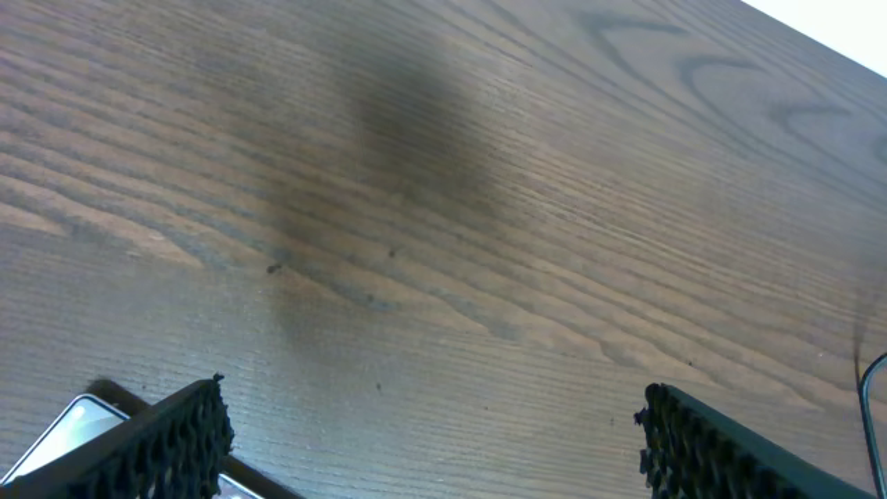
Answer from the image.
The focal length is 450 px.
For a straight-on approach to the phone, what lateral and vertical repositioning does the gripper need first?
155 millimetres left, 79 millimetres down
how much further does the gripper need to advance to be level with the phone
72 millimetres
